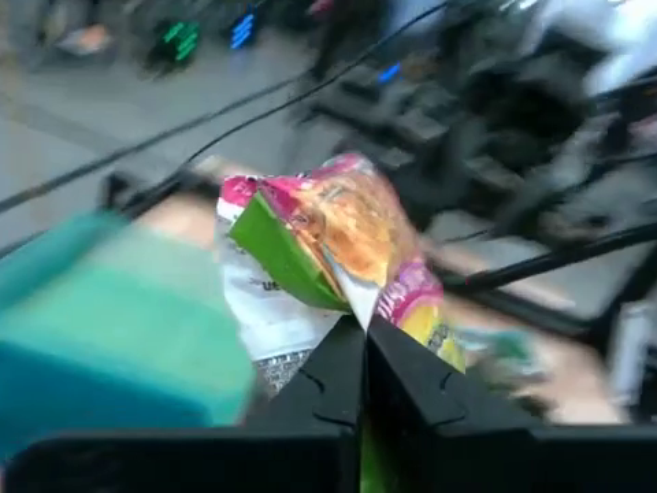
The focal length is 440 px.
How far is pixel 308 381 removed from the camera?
2.75 inches

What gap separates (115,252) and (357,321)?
496 millimetres

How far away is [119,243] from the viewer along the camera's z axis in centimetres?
51.6

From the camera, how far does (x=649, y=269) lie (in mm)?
648

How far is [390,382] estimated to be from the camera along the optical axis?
0.249 ft

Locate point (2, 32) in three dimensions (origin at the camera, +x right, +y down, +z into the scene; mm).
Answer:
(-2701, -1772, 3572)

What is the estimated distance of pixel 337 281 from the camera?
109 millimetres

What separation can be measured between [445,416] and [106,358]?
34.8 cm

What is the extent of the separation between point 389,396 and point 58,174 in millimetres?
2715

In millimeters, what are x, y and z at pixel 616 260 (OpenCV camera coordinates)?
(458, 23, 713)

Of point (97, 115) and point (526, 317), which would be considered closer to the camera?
point (526, 317)

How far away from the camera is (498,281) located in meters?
0.71

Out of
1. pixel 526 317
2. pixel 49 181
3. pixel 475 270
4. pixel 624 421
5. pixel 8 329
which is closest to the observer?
pixel 8 329

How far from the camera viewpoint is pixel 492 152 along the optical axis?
1.142ft

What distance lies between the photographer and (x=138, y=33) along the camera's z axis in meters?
4.32

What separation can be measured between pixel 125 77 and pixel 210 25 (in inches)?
59.62

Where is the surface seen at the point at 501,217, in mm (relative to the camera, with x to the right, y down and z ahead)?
(127, -21, 330)

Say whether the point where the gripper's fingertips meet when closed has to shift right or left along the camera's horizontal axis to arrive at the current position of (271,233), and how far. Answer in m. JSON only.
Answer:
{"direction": "left", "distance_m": 0.021}

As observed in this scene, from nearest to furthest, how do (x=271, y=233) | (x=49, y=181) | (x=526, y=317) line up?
(x=271, y=233) < (x=526, y=317) < (x=49, y=181)

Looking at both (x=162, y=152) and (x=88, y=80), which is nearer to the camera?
(x=162, y=152)

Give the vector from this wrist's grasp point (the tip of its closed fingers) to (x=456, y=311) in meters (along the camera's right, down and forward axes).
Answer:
(0.192, 0.081, 0.585)

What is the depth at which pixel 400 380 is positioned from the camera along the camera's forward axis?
0.07 metres

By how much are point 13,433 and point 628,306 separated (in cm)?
78.2

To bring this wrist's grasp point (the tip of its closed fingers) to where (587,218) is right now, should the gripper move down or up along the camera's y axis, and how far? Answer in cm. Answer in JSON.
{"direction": "up", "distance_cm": 4.1}

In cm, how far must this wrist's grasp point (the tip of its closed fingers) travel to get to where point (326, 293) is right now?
1.2

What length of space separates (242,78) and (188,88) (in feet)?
3.10
